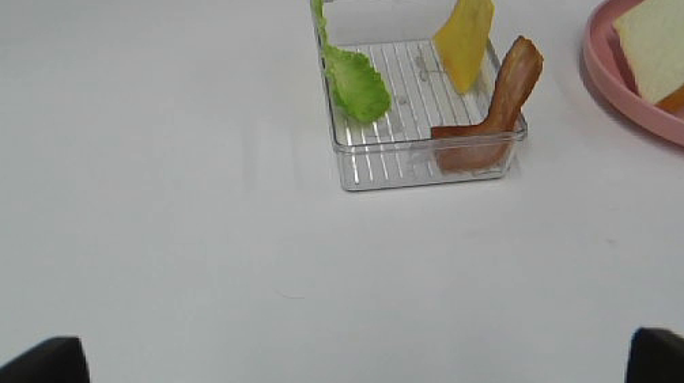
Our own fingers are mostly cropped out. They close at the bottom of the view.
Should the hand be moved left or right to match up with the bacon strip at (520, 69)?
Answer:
Looks like right.
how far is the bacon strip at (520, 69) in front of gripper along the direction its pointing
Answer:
Close to 14.1 inches.
